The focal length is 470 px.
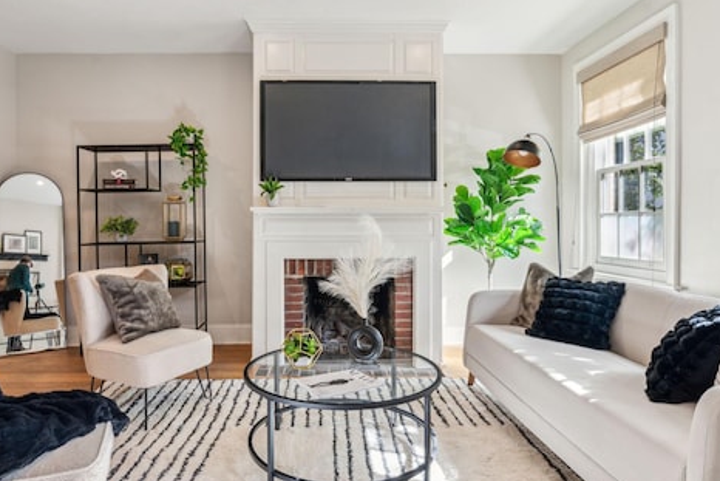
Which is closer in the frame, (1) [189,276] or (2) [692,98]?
(2) [692,98]

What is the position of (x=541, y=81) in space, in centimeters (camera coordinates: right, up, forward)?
(164, 145, 438)

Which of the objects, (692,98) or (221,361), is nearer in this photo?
(692,98)

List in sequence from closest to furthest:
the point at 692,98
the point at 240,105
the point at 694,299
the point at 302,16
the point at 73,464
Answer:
the point at 73,464, the point at 694,299, the point at 692,98, the point at 302,16, the point at 240,105

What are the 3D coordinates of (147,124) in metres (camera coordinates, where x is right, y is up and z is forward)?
(-1.94, 1.06, 4.15)

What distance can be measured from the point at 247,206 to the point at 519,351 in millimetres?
2693

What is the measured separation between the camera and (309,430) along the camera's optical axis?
2437 mm

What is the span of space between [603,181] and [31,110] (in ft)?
16.5

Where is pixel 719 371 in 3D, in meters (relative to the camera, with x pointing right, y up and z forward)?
(1.26, -0.46, 1.74)

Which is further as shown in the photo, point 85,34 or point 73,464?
point 85,34

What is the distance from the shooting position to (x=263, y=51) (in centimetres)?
359

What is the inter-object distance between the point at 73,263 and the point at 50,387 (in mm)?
1406

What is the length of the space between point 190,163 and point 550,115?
329 cm

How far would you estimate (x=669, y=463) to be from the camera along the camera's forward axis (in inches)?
56.3

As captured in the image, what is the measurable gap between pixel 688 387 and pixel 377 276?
1250mm

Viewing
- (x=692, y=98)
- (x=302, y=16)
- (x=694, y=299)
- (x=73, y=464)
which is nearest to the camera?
(x=73, y=464)

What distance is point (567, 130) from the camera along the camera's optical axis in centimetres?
428

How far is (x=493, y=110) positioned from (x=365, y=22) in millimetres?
1476

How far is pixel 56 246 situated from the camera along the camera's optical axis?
4006mm

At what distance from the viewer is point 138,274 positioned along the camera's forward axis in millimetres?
3062

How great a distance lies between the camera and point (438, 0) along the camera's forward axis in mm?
3320

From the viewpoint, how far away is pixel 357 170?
12.1 ft

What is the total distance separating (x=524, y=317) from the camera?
121 inches
